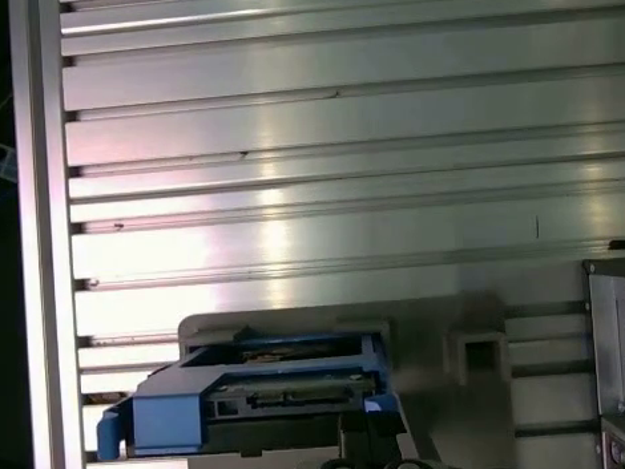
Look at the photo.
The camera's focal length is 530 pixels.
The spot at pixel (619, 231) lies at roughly 13.6 inches from the camera.
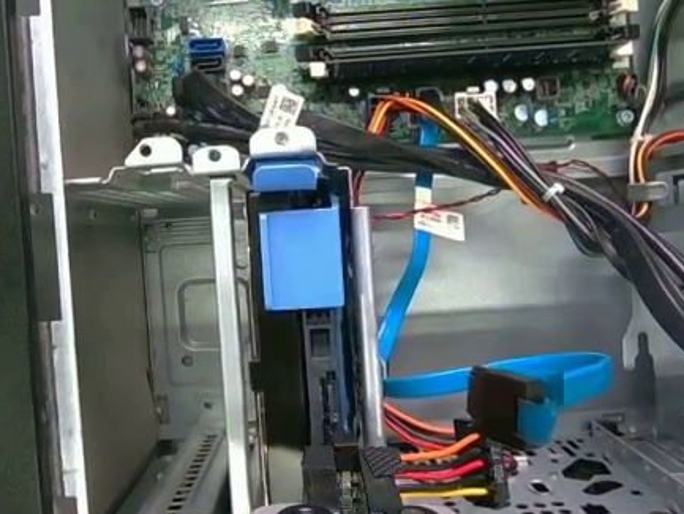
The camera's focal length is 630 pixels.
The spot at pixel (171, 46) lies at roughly 11.7 inches from the camera.
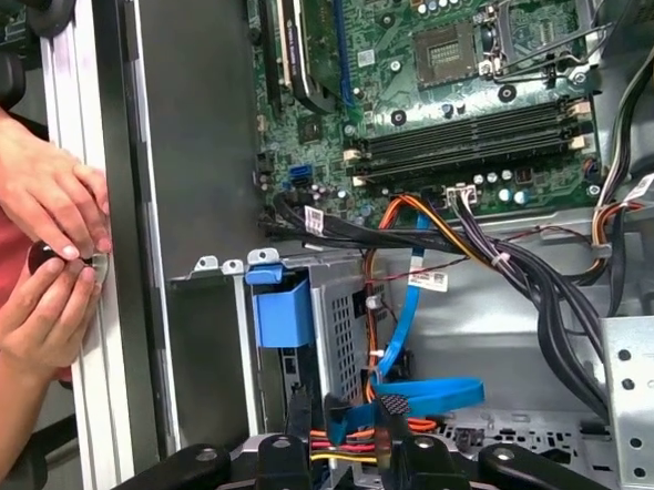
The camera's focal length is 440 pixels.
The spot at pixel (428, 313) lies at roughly 13.4 inches from the camera.
